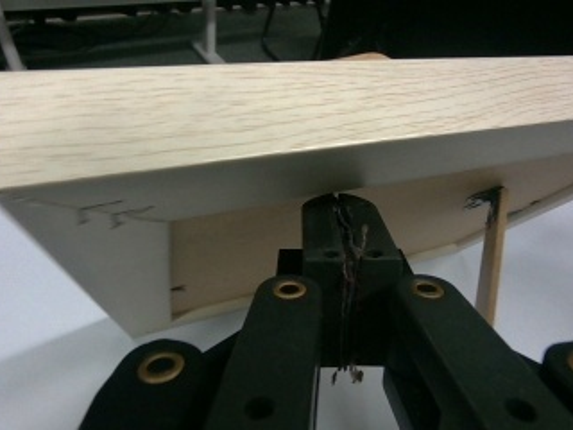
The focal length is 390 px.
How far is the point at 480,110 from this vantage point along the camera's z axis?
9.1cm

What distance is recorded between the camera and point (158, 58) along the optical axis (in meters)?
1.773

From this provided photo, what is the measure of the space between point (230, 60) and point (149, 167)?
1960mm

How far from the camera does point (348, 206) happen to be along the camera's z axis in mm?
96

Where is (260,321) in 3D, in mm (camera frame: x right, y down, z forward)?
(-4, 17, 62)

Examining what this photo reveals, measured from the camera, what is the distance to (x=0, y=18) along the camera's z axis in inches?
51.00

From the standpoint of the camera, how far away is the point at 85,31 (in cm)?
183.9

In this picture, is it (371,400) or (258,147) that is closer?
(258,147)

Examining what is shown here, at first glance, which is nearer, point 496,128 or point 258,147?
point 258,147

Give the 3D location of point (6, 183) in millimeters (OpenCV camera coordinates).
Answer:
(-41, -5, 58)

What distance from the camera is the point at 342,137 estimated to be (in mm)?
75

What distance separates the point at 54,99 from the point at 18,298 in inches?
8.59

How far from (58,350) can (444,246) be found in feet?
0.880

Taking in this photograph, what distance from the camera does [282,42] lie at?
206.4 cm

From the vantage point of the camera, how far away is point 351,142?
75 mm

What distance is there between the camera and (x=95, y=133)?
0.064 meters

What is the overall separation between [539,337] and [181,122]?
295mm

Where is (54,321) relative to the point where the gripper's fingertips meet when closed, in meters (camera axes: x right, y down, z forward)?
(-0.148, 0.054, 0.115)

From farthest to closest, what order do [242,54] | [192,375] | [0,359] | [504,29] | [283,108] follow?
[242,54]
[504,29]
[0,359]
[283,108]
[192,375]

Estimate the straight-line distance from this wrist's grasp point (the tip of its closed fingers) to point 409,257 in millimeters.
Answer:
198

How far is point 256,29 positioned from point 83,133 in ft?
7.712

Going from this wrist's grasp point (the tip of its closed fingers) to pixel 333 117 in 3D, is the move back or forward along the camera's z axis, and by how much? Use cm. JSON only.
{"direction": "back", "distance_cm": 3.6}

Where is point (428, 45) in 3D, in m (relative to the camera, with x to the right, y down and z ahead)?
(0.487, -0.578, 1.306)

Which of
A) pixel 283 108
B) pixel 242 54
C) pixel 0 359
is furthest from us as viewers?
pixel 242 54

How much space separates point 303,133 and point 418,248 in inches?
8.91

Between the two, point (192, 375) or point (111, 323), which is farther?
point (111, 323)

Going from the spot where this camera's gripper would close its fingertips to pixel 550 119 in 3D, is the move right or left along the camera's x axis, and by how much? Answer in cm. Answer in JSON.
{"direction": "right", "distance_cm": 5.7}
